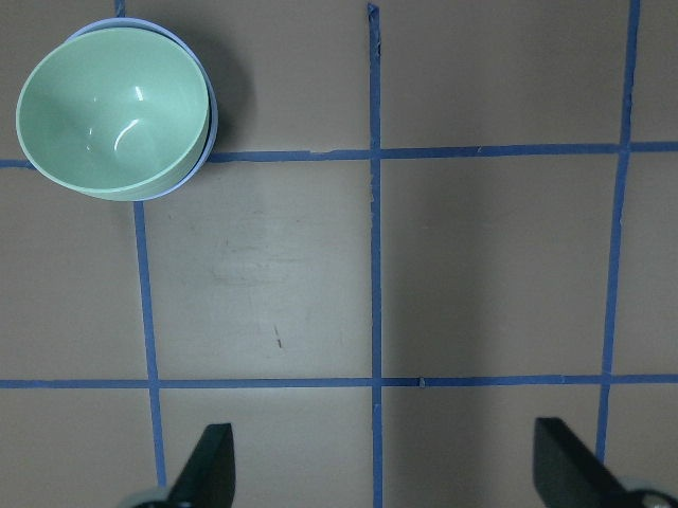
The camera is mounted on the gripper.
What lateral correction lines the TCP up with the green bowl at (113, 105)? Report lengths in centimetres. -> The TCP must translate sideways to align with the green bowl, by 23.0 centimeters left.
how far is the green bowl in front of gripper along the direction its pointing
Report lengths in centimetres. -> The approach depth from the fingertips to the green bowl is about 32.2 centimeters.
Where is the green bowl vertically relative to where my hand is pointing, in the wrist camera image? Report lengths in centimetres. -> From the hand camera's perspective, the green bowl is offset from the gripper centerline by 16.4 centimeters up.
